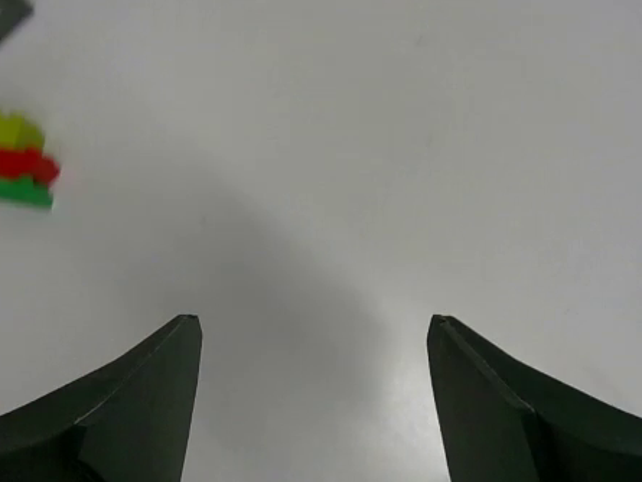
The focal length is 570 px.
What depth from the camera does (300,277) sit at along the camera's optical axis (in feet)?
1.180

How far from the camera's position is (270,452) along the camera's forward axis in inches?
13.50

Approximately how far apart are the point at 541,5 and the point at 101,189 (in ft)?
1.055

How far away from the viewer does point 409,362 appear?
34.9 centimetres

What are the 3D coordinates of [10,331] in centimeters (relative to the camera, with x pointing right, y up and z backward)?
(-19.7, -5.7, -35.8)

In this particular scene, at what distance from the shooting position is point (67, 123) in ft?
1.249

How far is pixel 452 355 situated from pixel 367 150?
0.262 metres

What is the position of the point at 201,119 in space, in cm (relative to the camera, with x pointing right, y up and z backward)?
(-8.0, 8.1, -37.9)

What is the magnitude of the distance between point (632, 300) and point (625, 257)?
0.028 m

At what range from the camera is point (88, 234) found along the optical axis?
1.206ft

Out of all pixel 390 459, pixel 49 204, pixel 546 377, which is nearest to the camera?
pixel 546 377

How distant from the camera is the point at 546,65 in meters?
0.379

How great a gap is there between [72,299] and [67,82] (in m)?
0.147

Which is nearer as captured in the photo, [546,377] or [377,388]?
[546,377]

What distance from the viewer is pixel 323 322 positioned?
0.355 m

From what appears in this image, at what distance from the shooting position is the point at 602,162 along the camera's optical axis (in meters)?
0.367

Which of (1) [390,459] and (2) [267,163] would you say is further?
(2) [267,163]

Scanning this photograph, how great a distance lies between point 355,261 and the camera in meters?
0.361

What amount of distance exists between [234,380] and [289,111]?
177 millimetres

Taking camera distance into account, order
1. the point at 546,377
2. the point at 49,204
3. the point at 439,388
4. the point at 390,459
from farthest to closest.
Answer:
the point at 49,204
the point at 390,459
the point at 439,388
the point at 546,377

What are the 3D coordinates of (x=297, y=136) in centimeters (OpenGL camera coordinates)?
(-1.5, 6.9, -37.5)

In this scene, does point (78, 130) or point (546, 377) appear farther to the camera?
point (78, 130)

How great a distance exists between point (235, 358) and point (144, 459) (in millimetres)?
255
